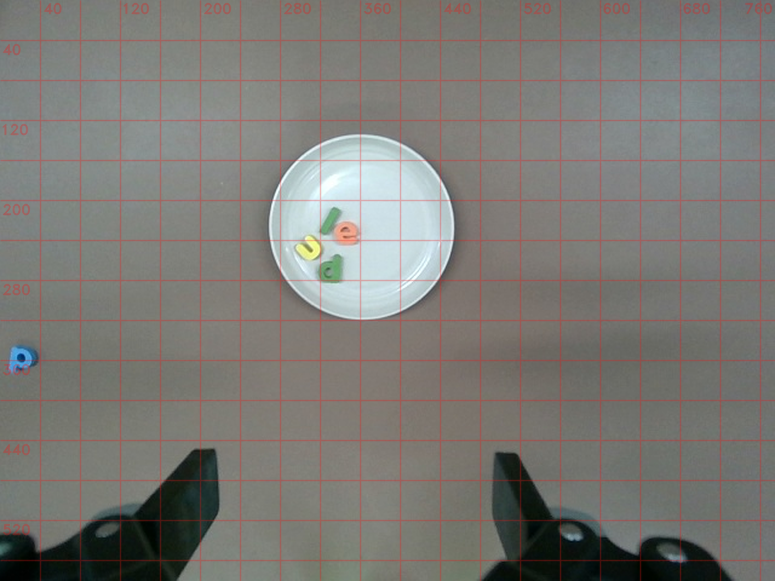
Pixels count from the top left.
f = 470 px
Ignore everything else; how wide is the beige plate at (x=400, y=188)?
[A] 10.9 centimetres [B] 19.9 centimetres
[B] 19.9 centimetres
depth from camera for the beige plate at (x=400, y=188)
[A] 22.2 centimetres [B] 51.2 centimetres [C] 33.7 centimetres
[B] 51.2 centimetres
